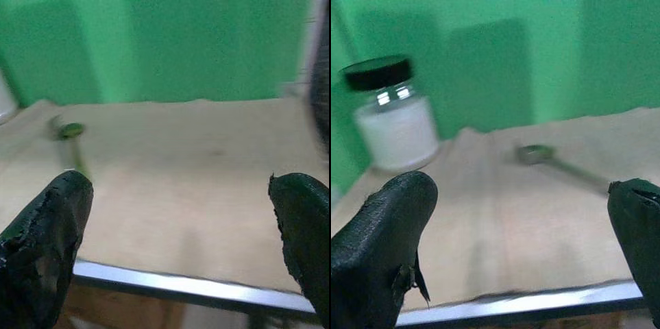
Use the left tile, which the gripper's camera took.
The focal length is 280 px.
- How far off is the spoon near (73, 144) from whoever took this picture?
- The z-distance from the camera to the spoon near (73, 144) is 410 mm.
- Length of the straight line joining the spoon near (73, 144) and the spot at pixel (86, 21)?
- From the spoon near (73, 144) to the spot at pixel (86, 21) it is 203 mm.
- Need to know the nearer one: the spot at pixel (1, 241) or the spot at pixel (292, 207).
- Checking the spot at pixel (1, 241) against the spot at pixel (292, 207), the one with less depth is the spot at pixel (1, 241).
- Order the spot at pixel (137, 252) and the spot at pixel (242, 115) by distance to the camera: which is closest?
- Of the spot at pixel (242, 115) and the spot at pixel (137, 252), the one nearer the lens is the spot at pixel (137, 252).
